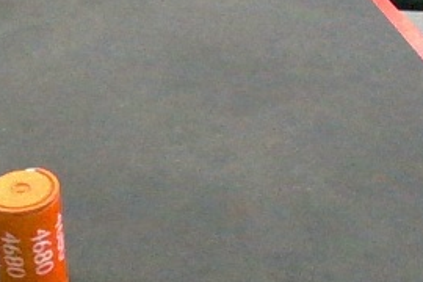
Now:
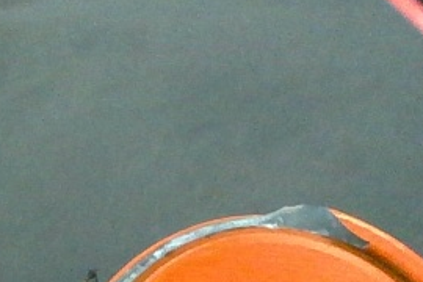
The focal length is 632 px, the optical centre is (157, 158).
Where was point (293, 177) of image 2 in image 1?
[266, 136]
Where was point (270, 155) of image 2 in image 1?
[248, 116]
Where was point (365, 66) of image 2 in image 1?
[350, 62]
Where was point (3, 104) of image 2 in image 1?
[5, 34]
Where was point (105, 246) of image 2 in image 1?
[82, 161]
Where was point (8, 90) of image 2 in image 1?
[11, 23]
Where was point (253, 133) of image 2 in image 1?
[235, 97]
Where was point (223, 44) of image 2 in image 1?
[222, 22]
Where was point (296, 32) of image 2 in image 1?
[292, 24]
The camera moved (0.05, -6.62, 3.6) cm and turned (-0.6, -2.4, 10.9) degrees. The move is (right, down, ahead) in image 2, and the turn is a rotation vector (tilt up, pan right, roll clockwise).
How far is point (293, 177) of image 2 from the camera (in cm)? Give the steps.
Same point in image 1: (266, 136)
Lens distortion: small
Without the rotation = (266, 136) rotated by (0.6, 2.4, -10.9) degrees = (287, 106)
Parallax in y = 106 - 177 = -71 px
Pixels from centre = 106 - 158 = -52 px
Depth = (focal length * move down - pixels from centre * move ahead) / parallax = (632 * (-6.62) - (-52) * 3.6) / (-71) = (-4183.84 - (-187.2)) / (-71) = -3996.64 / (-71) = 56.3 cm
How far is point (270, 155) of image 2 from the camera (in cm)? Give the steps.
Same point in image 1: (248, 116)
Lens distortion: small
Without the rotation = (248, 116) rotated by (0.6, 2.4, -10.9) degrees = (265, 90)
Parallax in y = 90 - 155 = -65 px
Pixels from centre = 90 - 158 = -68 px
Depth = (focal length * move down - pixels from centre * move ahead) / parallax = (632 * (-6.62) - (-68) * 3.6) / (-65) = (-4183.84 - (-244.8)) / (-65) = -3939.04 / (-65) = 60.6 cm
